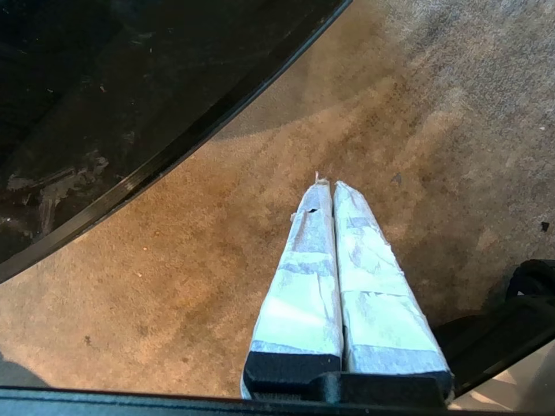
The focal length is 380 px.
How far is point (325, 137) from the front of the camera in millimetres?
545

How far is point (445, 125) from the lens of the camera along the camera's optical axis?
528 mm

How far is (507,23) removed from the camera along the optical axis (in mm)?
503

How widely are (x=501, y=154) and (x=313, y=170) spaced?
0.274 meters

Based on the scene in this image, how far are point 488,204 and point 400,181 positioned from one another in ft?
0.450

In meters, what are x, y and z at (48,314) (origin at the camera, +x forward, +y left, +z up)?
(0.621, 0.371, -0.173)

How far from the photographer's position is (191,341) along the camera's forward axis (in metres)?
0.606

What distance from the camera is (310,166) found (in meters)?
0.553

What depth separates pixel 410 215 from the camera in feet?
1.808

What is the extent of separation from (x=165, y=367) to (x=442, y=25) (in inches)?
26.34

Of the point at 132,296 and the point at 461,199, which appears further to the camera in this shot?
the point at 132,296

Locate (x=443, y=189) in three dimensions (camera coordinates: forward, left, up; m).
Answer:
(0.541, -0.246, 0.027)

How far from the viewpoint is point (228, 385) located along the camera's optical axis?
0.609 m

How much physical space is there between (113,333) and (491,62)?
70.7 cm

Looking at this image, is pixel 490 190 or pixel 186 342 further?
pixel 186 342

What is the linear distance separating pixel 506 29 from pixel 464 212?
10.32 inches

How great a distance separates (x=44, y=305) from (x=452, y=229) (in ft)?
2.157

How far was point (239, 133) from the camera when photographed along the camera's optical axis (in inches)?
21.83

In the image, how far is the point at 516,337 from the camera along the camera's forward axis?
33.7cm

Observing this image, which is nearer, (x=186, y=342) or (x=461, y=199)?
(x=461, y=199)

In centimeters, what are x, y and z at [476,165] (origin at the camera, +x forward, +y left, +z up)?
(53.3, -29.2, 6.2)
